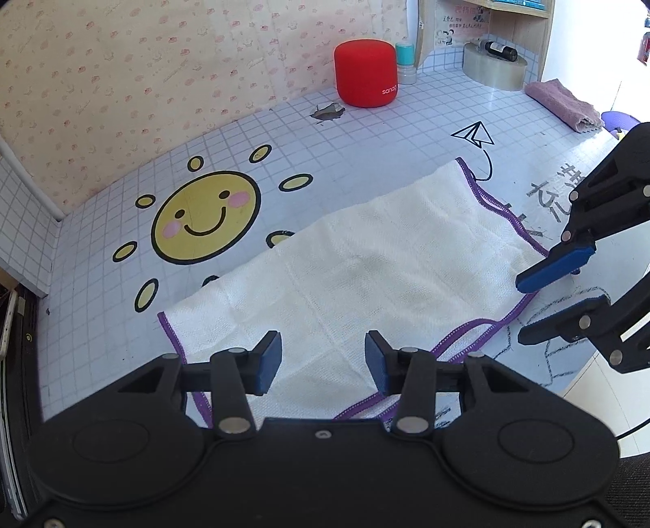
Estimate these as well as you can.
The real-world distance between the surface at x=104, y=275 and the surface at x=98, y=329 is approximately 2.4 inches.
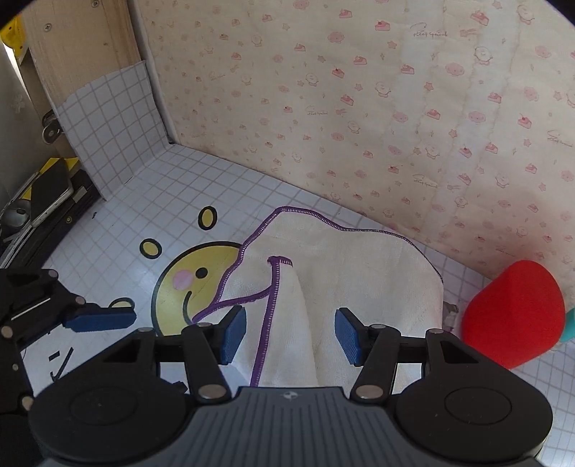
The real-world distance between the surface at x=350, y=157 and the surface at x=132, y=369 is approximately 9.1 inches.
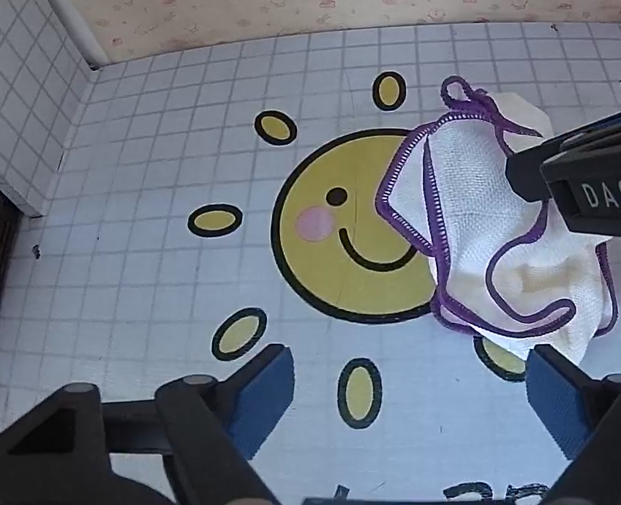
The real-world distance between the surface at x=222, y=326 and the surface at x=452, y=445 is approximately 5.1 inches.
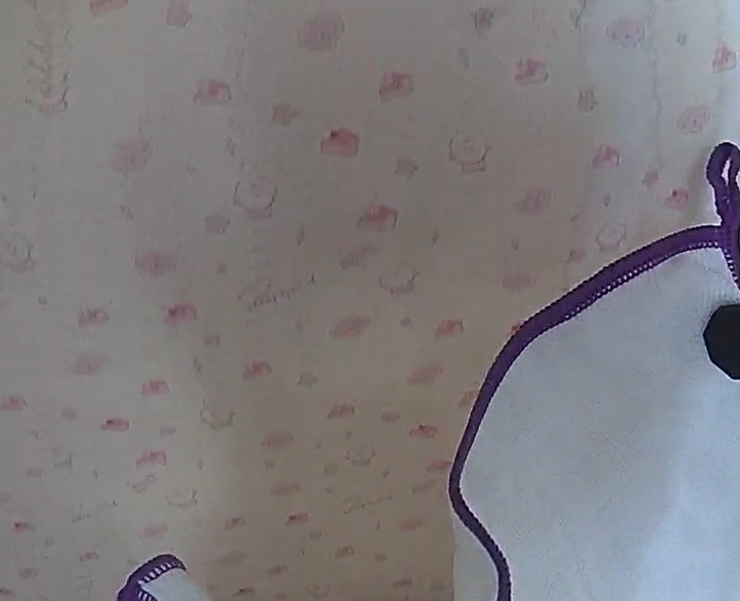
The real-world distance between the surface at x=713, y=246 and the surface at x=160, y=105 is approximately 5.8 inches.
